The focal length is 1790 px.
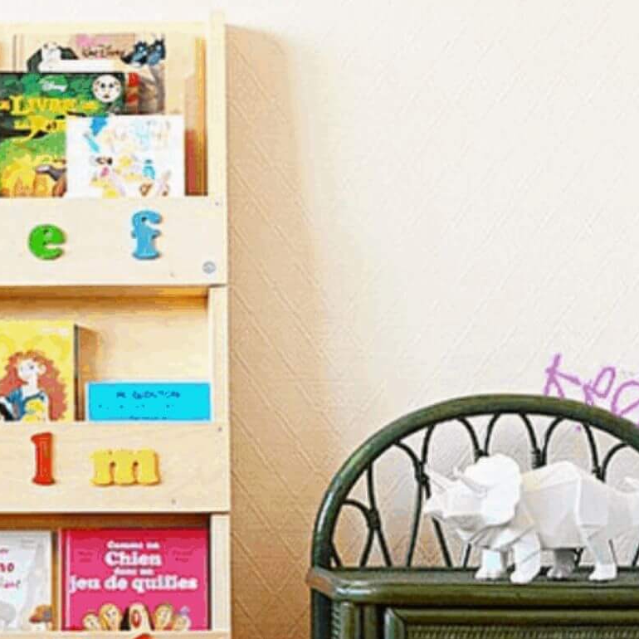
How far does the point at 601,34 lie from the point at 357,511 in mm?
775

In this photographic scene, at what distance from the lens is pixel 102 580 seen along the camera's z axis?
93.8 inches

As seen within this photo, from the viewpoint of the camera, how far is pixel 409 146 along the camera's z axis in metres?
2.62

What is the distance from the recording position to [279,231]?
2.60 meters

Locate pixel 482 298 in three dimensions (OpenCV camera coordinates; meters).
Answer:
(0.23, -0.03, 2.60)

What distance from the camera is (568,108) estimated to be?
8.66ft

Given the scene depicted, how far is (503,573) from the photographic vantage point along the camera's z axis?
7.10ft

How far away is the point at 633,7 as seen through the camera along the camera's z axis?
2660mm

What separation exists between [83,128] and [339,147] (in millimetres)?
392

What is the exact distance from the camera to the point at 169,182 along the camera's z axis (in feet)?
7.97

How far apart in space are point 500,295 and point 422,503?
1.05 ft

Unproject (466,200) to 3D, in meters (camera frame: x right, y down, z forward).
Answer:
(0.21, -0.17, 2.62)

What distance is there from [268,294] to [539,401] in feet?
1.37

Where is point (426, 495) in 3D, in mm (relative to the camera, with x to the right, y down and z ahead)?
(154, 252, 2567)

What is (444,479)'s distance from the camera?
86.0 inches

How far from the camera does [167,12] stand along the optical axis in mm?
2605

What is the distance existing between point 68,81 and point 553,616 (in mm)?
1002

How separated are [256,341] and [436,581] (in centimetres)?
59
